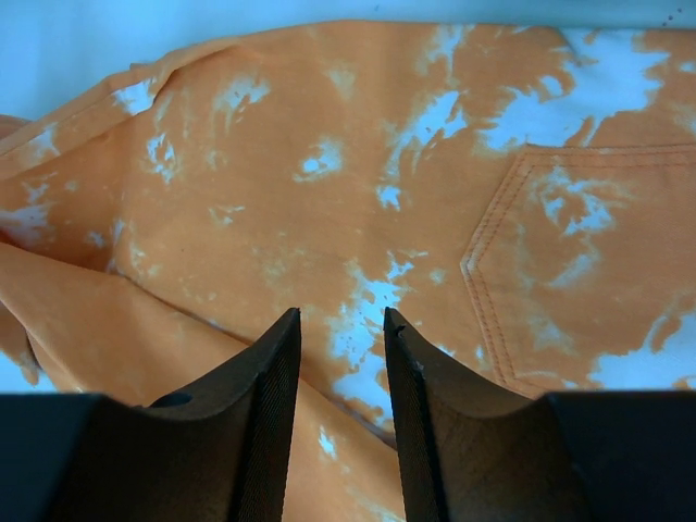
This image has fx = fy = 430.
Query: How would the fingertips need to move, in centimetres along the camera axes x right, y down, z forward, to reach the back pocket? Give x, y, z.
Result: 11.8, -2.0, 6.1
